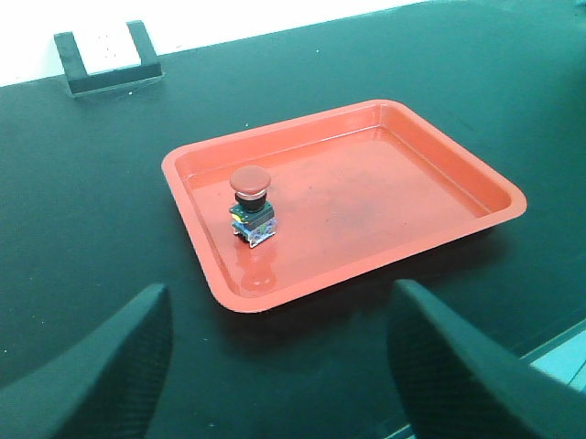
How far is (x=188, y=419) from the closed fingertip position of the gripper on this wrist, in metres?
0.257

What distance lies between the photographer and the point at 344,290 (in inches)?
16.36

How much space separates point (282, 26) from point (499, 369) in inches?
36.46

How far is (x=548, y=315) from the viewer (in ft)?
1.294

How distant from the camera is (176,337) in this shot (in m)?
0.381

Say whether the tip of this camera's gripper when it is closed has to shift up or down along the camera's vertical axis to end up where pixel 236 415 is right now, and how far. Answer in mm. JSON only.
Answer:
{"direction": "down", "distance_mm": 127}

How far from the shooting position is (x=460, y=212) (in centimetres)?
48.9

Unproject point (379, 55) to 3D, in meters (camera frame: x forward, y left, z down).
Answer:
(0.819, -0.172, -0.262)

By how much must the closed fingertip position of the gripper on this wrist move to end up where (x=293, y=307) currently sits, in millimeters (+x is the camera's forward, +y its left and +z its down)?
(280, -8, 65)

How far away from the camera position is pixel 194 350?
37.2cm

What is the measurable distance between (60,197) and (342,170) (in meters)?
0.334

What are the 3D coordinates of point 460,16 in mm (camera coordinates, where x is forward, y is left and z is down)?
(963, -371, -391)

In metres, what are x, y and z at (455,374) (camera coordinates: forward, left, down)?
(0.083, -0.031, 0.032)

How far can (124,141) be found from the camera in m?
0.620

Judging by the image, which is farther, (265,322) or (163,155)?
(163,155)

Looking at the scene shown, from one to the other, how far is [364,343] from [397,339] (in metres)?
0.279

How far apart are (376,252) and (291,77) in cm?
41.3

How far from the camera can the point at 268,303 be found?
0.368 m

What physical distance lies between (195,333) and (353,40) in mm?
679

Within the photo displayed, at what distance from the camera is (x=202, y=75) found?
2.530 ft

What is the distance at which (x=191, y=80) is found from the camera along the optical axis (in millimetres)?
756

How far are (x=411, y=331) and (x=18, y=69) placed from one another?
834 mm

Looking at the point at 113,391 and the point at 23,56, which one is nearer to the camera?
the point at 113,391

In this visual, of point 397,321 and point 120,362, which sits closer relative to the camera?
point 120,362

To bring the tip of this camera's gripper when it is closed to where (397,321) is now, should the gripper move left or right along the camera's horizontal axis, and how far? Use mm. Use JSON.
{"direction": "right", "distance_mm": 28}

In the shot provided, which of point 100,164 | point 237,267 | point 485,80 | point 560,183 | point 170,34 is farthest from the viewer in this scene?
point 170,34

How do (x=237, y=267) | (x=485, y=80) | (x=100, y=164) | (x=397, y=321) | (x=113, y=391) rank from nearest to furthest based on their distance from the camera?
(x=113, y=391)
(x=397, y=321)
(x=237, y=267)
(x=100, y=164)
(x=485, y=80)
